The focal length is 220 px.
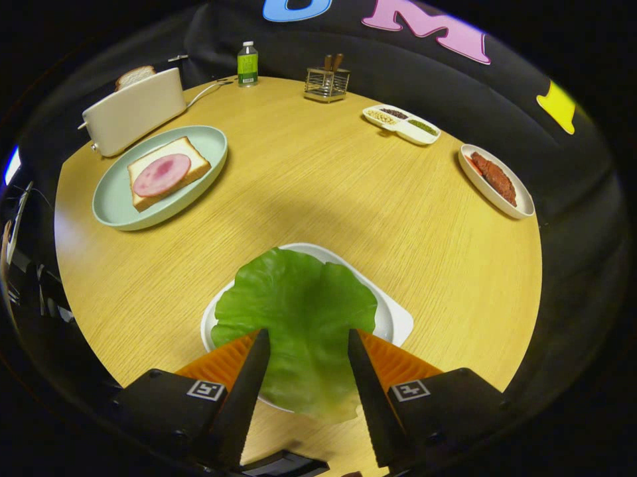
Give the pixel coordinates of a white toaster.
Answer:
(135, 110)

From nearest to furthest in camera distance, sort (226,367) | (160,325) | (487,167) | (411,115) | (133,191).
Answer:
(226,367) < (160,325) < (133,191) < (487,167) < (411,115)

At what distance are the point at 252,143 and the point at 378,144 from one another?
0.680ft

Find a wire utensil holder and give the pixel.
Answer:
(326, 85)

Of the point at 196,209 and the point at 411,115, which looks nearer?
the point at 196,209

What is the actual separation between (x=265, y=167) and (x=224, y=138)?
7.6 centimetres

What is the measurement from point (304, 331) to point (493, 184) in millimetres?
405

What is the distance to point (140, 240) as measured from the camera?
195 millimetres

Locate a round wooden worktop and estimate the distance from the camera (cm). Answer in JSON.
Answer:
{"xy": [310, 193], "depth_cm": 25.3}

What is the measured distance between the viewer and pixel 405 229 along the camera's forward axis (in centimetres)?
23.8

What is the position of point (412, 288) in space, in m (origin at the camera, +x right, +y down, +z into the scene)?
(0.095, 0.057, 0.201)

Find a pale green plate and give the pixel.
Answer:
[114,199]

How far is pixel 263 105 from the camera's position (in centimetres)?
40.0

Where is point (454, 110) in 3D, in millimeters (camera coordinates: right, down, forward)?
(356, -388, 384)

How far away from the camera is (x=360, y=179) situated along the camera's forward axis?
27.4 centimetres

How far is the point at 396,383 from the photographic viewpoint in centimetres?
7.6

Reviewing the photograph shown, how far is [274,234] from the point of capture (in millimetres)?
218

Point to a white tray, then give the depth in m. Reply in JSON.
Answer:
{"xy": [391, 318], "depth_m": 0.178}

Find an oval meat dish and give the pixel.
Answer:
(496, 181)

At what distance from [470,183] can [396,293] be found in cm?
28.5

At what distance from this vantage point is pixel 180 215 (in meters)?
0.22

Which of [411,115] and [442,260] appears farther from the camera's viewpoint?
[411,115]

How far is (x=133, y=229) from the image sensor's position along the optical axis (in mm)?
181
